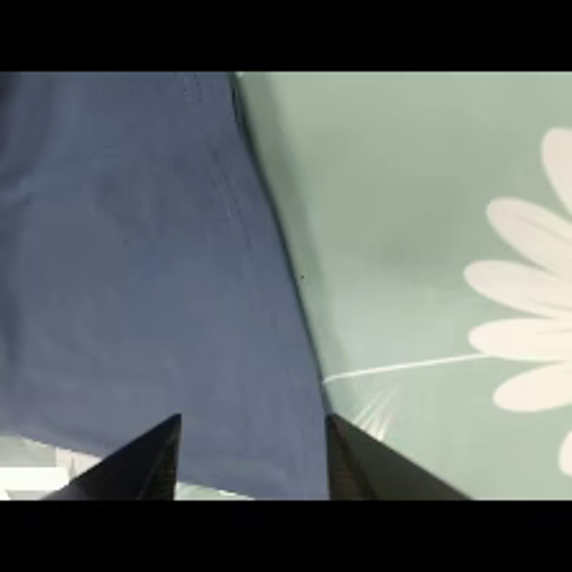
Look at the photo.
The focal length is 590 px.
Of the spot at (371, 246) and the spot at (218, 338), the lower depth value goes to the spot at (371, 246).
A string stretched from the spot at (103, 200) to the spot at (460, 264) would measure 16.8 cm.
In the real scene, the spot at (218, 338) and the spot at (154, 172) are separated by 7.9 cm, point to point.
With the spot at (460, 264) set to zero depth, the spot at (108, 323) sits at 12.5 cm.
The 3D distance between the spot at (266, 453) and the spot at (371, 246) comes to 12.4 cm.
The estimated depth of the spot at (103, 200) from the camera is 27.9 cm.
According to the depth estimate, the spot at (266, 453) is 28.5 cm from the camera.
